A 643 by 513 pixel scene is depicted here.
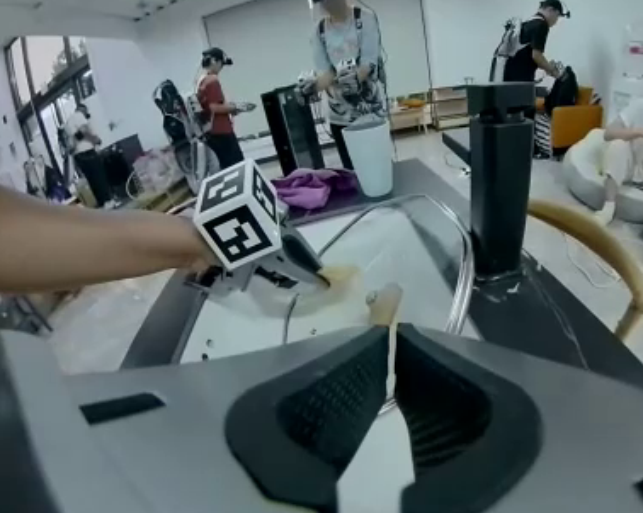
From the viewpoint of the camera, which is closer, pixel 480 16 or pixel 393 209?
pixel 393 209

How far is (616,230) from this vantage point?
2.976 ft

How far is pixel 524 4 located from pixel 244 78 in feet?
14.002

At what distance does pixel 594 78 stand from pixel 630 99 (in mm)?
753

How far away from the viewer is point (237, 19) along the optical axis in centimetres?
302.2

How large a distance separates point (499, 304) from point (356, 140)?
0.316m

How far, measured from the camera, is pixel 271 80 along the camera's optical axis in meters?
3.582

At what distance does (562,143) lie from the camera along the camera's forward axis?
1.580 m

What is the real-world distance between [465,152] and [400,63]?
13.901 ft

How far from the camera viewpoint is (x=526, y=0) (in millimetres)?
1460

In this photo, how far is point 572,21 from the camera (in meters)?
1.058

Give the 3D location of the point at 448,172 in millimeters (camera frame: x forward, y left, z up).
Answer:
(2118, -1174, 779)

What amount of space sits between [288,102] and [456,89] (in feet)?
9.173

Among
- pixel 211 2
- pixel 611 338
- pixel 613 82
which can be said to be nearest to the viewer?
pixel 611 338

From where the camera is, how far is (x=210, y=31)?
3.167m

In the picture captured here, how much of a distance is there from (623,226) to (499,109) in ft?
6.112

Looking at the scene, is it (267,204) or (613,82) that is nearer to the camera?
(267,204)

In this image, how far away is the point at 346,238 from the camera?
0.403 metres

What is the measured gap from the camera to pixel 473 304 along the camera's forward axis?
208mm

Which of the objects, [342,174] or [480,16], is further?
[480,16]

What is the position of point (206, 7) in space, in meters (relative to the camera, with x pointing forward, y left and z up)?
(2.871, 2.084, 3.583)

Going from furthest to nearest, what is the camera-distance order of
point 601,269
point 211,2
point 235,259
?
point 211,2
point 601,269
point 235,259

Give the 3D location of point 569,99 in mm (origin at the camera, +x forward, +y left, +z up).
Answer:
(1385, -2291, 1443)
